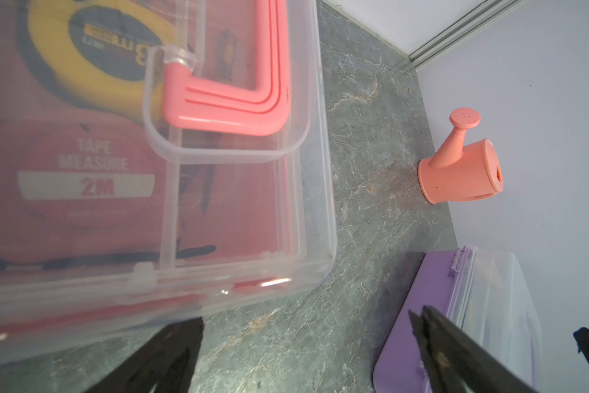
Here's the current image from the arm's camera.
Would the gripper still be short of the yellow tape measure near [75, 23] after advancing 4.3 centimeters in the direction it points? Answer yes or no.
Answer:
yes
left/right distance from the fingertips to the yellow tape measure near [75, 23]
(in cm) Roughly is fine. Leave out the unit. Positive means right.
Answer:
-14
